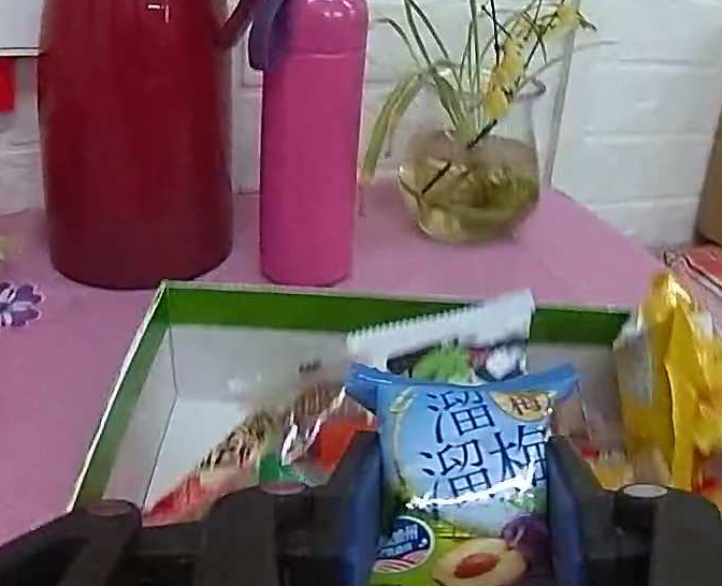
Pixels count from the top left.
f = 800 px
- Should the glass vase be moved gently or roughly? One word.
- Gently
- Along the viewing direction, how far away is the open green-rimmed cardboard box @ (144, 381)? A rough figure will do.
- 0.35 m
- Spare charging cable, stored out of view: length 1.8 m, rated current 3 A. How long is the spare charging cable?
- 1.8 m
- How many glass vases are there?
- Just one
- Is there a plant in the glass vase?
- Yes, there is.
